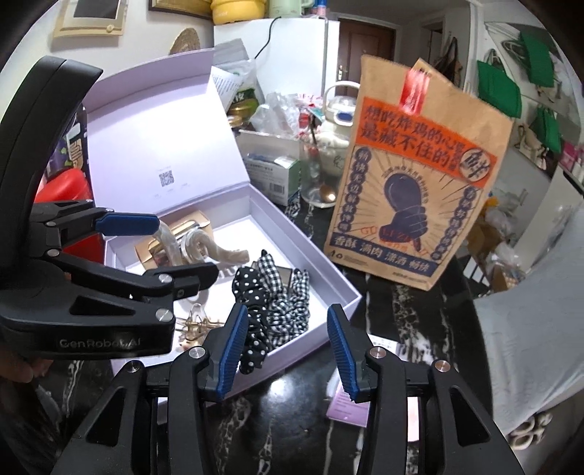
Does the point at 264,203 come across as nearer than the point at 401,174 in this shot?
No

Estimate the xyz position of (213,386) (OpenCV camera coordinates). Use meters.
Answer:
(-0.026, 0.047, 0.064)

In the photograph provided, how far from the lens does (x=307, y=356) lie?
203mm

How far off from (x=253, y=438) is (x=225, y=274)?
188 mm

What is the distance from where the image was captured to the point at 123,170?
0.234 m

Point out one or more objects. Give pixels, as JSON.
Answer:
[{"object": "scrunchies", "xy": [270, 303]}]

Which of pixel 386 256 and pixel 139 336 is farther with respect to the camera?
pixel 386 256

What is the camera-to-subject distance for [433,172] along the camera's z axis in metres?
0.164

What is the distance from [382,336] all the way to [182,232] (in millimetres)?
262

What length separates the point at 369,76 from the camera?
131 millimetres

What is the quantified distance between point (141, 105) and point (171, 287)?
0.327 meters

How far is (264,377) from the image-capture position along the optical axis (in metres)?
0.182

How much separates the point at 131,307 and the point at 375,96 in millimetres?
209

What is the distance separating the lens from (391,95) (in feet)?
0.446

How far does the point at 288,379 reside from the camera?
187mm

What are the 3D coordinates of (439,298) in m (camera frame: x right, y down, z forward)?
(0.204, 0.066, 0.247)

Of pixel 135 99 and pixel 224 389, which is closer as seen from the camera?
pixel 224 389

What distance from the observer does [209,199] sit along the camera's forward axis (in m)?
0.288
